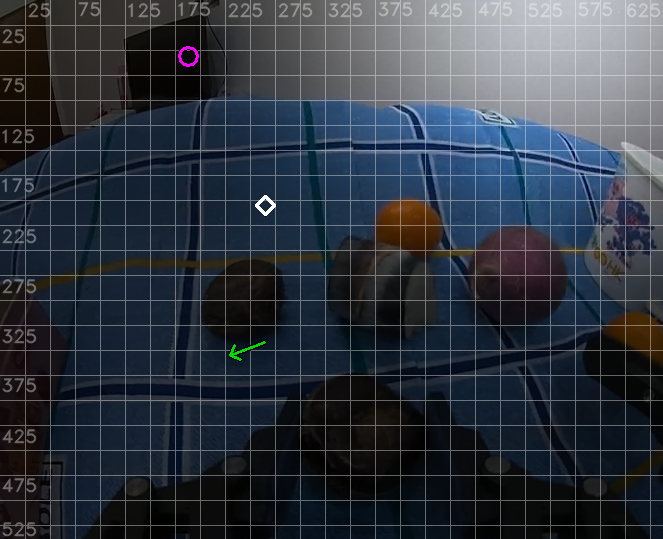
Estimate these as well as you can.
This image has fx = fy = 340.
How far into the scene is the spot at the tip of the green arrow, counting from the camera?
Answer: 5.4 inches.
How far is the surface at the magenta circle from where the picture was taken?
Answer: 49.8 inches.
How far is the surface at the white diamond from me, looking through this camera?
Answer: 8.0 inches.
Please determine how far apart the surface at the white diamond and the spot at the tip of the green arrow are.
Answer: 3.9 inches.
